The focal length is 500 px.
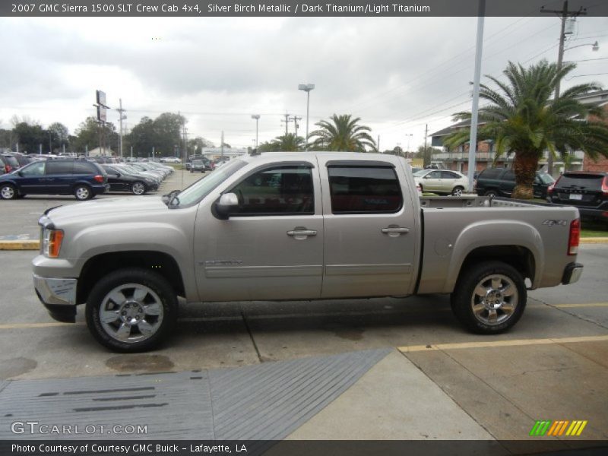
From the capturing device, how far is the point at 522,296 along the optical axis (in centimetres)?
528

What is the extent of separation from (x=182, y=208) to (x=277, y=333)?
1.65 meters

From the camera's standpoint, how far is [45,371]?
420 cm

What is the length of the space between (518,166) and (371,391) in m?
18.5

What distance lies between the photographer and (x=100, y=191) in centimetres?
2020

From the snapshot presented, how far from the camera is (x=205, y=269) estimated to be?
4.61 meters

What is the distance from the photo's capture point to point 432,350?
4.80 meters

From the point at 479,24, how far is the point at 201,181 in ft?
39.1

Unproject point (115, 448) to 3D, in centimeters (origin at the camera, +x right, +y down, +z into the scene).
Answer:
(-116, 136, 308)

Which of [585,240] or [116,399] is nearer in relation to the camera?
[116,399]

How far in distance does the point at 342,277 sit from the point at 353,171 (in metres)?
1.06

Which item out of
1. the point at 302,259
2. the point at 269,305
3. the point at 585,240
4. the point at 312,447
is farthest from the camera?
the point at 585,240

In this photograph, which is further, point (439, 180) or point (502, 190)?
point (439, 180)

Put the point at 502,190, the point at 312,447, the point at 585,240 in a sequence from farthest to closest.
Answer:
1. the point at 502,190
2. the point at 585,240
3. the point at 312,447

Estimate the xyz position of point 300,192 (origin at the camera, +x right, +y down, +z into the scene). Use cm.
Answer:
(-3, -34, 484)

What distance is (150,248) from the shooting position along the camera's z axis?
176 inches

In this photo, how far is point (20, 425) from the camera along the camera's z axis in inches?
130

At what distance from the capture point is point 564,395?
12.8 feet

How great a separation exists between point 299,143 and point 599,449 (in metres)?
47.3

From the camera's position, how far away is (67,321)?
4.60 m

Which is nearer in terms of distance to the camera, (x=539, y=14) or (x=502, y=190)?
(x=502, y=190)

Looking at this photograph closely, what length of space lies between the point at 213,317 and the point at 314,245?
170 centimetres

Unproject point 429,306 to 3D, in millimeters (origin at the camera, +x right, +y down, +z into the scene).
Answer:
(1597, 999, 6363)
